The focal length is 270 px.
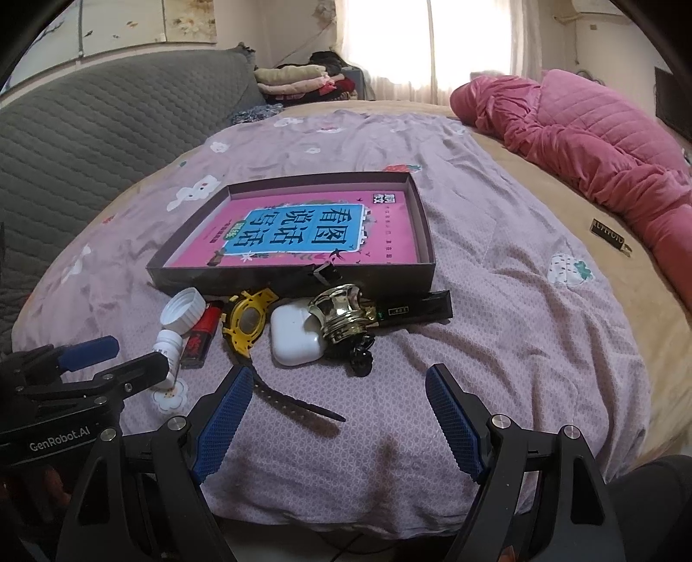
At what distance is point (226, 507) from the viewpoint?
0.129 meters

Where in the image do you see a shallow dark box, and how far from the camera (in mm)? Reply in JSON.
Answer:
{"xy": [425, 224], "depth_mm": 251}

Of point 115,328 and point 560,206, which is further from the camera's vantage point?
point 560,206

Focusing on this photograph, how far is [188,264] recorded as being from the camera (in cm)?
28.3

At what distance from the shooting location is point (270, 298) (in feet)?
0.730

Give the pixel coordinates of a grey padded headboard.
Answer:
(86, 142)

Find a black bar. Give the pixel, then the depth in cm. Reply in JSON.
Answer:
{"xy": [414, 308], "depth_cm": 20.2}

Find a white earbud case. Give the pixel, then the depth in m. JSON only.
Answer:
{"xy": [295, 333], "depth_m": 0.200}

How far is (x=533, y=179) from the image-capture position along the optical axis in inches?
17.90

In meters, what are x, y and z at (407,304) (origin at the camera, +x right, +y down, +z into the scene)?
(0.052, 0.006, 0.205)

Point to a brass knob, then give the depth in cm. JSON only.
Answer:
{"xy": [343, 314], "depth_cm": 18.1}

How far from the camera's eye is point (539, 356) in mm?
171

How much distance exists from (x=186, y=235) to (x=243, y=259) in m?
0.114

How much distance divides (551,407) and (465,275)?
0.141 m

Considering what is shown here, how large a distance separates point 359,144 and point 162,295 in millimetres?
540

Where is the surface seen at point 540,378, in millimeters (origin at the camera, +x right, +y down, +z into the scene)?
(155, 63, 157)

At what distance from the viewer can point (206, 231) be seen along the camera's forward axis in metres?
0.340

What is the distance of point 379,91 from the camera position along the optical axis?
212.2cm

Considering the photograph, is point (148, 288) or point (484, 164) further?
point (484, 164)

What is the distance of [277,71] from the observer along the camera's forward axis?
1.365 metres

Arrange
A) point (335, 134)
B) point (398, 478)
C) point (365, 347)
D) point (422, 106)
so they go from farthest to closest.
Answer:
point (422, 106) > point (335, 134) > point (365, 347) > point (398, 478)

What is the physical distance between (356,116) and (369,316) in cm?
91.7
